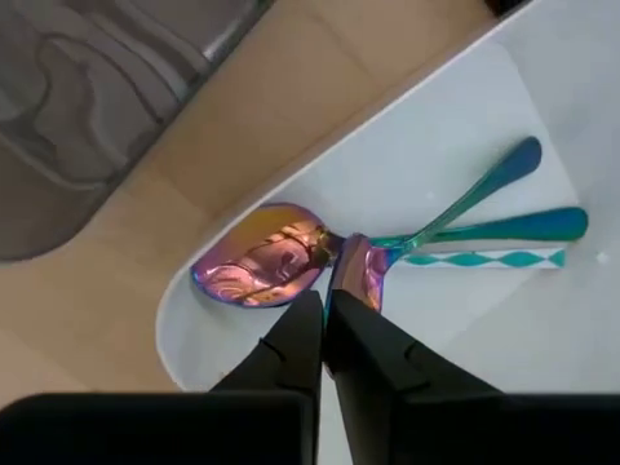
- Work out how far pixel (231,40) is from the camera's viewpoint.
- Its depth is about 6.6 inches.
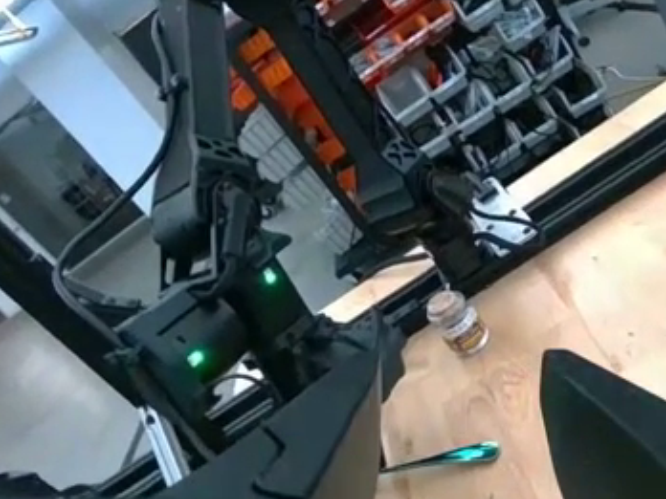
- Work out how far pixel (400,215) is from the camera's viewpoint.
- Its depth is about 23.6 inches.
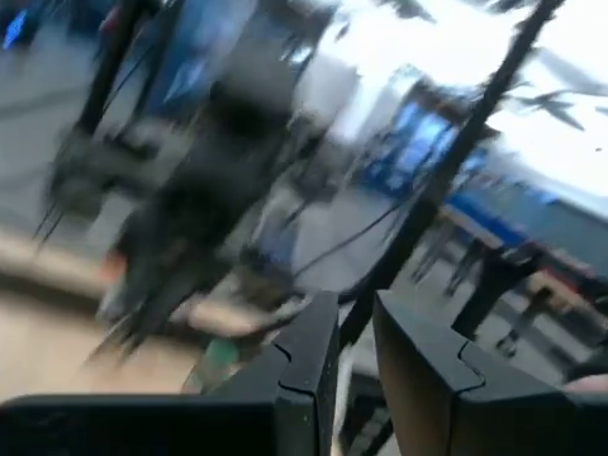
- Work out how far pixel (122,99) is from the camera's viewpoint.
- Its depth is about 41.2 inches.
